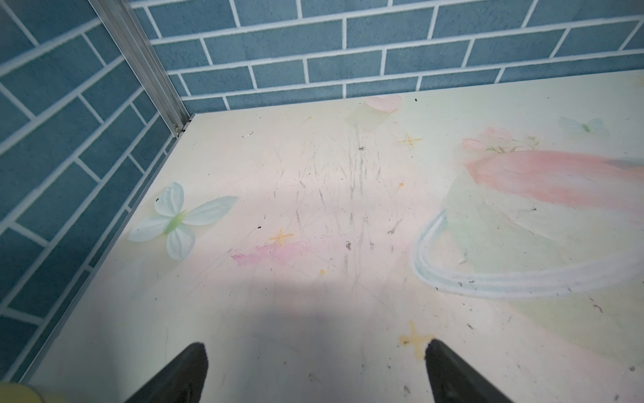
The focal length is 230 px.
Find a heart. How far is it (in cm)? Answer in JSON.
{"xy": [385, 104], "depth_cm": 34.2}
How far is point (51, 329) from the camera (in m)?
0.243
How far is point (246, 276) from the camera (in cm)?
19.8
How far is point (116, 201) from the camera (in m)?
0.324
